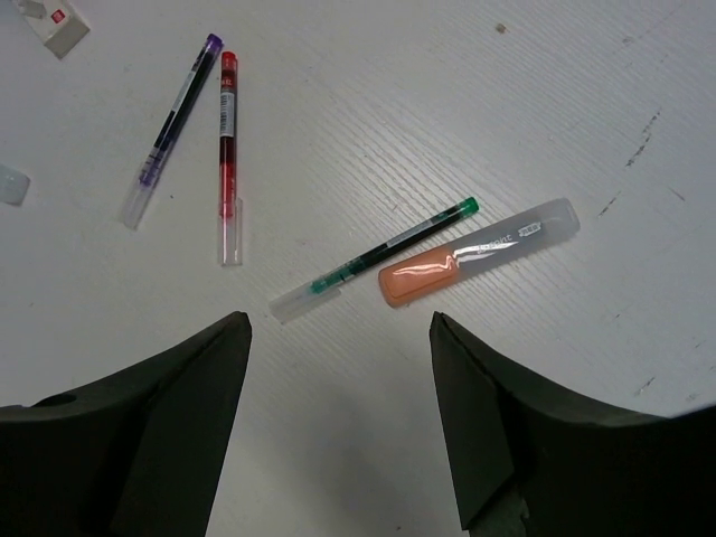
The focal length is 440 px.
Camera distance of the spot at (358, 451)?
26.7 centimetres
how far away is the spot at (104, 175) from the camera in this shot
30.6 centimetres
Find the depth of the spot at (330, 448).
27.0 centimetres
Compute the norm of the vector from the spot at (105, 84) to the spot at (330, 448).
29.6 centimetres
